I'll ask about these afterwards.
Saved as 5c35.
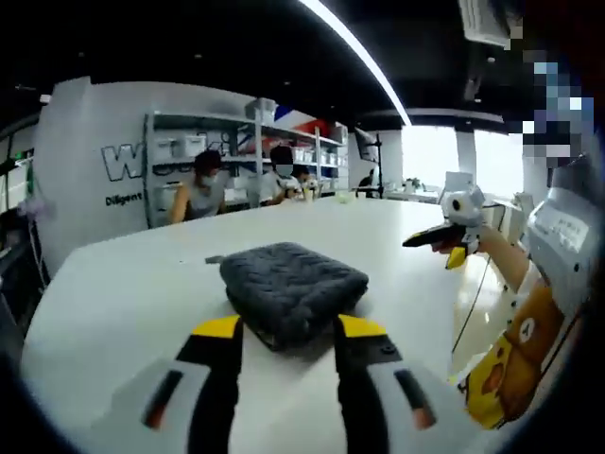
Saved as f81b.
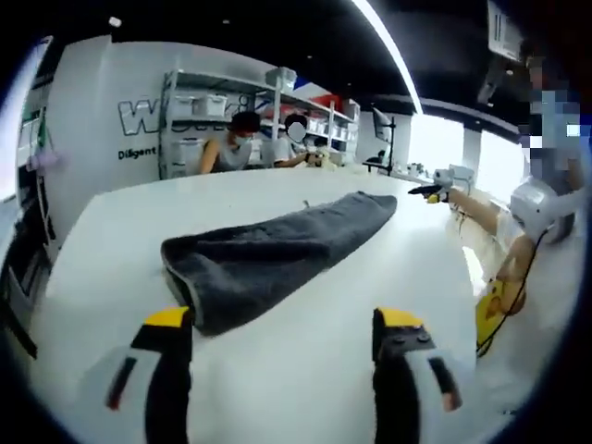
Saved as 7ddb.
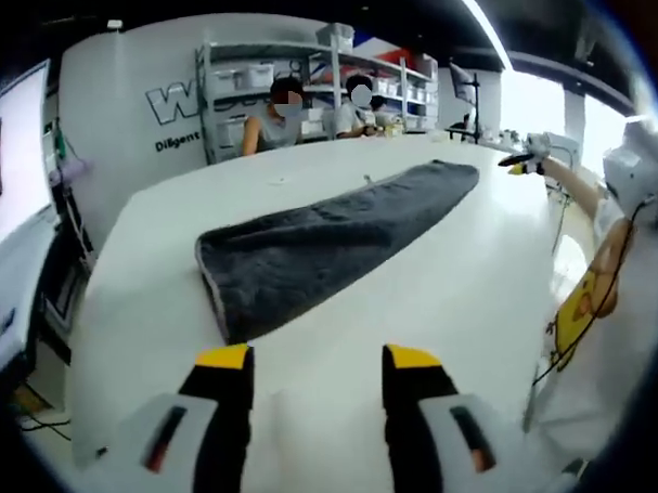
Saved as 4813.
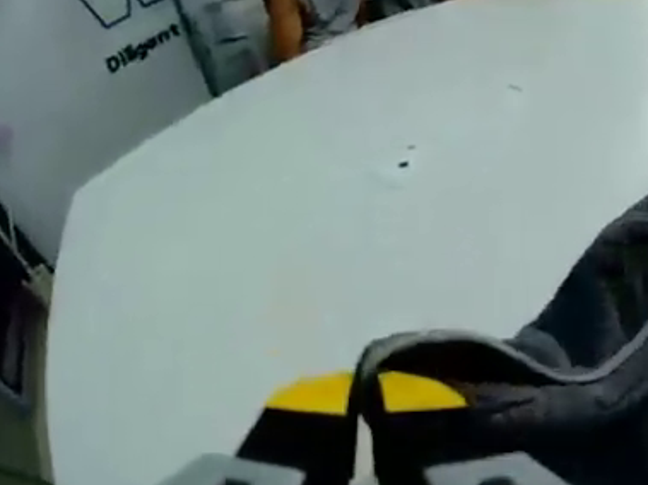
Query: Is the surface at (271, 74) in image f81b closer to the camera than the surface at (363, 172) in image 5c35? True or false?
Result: True.
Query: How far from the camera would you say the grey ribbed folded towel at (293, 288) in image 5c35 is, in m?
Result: 0.24
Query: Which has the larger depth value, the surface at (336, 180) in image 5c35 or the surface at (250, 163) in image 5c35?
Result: surface at (336, 180) in image 5c35
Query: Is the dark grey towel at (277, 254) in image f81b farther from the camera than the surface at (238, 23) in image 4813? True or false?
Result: False.
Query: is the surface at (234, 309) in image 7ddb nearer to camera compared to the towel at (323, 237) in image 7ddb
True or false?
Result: True.
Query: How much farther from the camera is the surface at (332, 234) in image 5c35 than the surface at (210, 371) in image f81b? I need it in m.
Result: 0.59
